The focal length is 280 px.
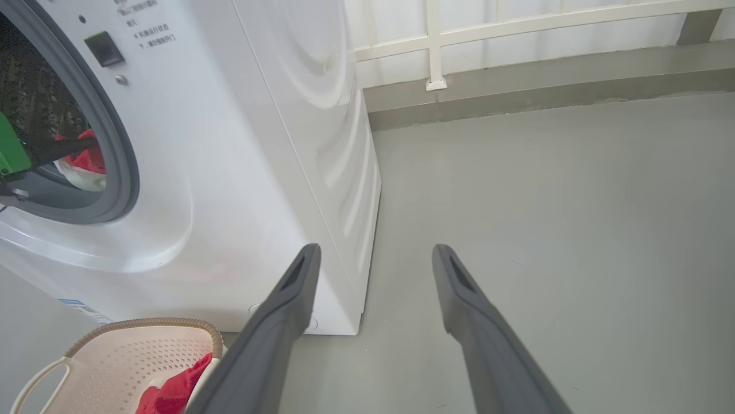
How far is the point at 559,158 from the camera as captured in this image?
655 millimetres

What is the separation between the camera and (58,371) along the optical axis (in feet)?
1.247

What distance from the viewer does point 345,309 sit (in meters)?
0.388

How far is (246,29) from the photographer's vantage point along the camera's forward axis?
206 millimetres

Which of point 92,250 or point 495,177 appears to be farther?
point 495,177

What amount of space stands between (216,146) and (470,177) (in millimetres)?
588

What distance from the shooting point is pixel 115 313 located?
1.643ft

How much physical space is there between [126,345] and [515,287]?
63.8 centimetres

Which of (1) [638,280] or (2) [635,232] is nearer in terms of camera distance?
(1) [638,280]

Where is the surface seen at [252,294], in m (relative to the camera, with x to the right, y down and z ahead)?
(-0.153, 0.122, 0.381)

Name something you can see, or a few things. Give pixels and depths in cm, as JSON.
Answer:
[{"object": "white railing", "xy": [511, 29], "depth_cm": 80.3}]

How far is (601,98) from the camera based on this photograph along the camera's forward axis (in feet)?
2.550

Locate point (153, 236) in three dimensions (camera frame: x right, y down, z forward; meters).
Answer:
(-0.265, 0.040, 0.346)

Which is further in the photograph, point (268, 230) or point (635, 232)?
point (635, 232)

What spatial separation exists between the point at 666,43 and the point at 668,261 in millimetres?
858

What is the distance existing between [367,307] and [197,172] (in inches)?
13.90

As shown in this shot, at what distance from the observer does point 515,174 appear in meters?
0.651

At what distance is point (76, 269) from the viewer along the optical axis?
0.399m
